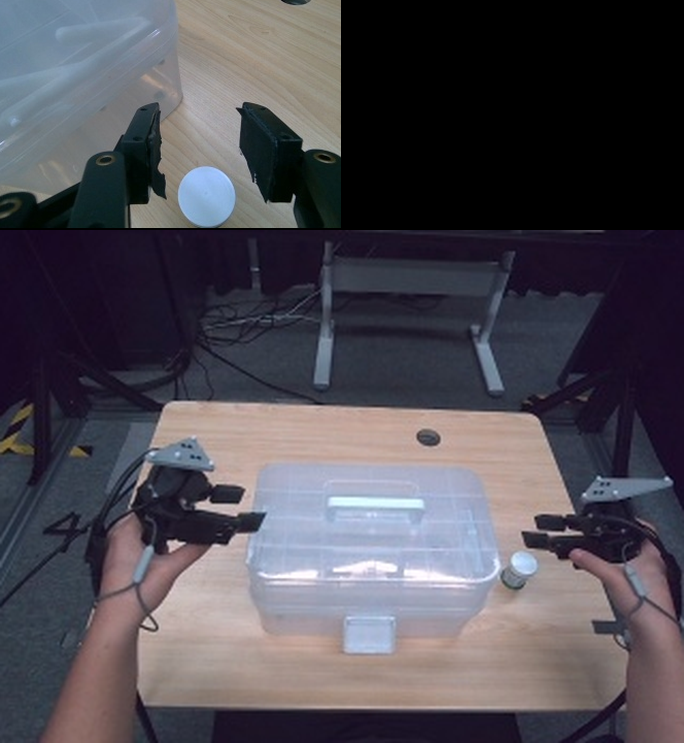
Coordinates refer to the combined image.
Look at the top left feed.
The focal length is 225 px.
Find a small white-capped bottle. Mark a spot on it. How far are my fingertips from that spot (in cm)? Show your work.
Where the fingertips would meet: pixel (199, 117), depth ≈ 11.2 cm
Small white-capped bottle: pixel (206, 196), depth ≈ 15.4 cm
Ahead = object depth - fingertip depth = 15.4 - 11.2 = 4.2 cm
Right of the fingertips ≈ 0.8 cm
Down from the fingertips ≈ 5.7 cm
Straight-line distance = sqrt(ahead^2 + right^2 + down^2) = sqrt(4.2^2 + 0.8^2 + 5.7^2) = 7.1 cm
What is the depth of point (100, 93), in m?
0.152
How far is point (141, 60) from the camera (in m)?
0.163
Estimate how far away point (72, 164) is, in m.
0.180
